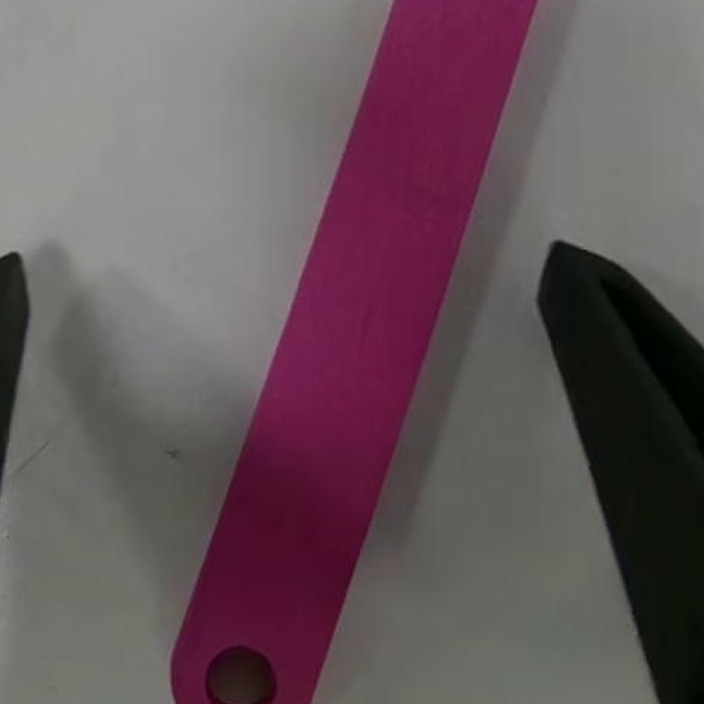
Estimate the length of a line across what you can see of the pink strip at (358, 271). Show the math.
True size ≈ 1.8 cm
Edges: (308, 254), (441, 299)
Size in the image = sqrt((441 - 308)^2 + (299 - 254)^2) = 140 px
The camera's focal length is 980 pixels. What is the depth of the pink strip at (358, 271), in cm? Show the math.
Distance from the camera = focal length * true size / size in the image = 980 * 1.8 / 140 = 12.6 cm
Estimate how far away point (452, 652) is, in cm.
12.6
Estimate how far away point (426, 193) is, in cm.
12.6
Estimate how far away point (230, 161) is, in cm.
13.6
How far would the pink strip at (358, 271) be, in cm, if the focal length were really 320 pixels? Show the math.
Distance from the camera = focal length * true size / size in the image = 320 * 1.8 / 140 = 4.1 cm
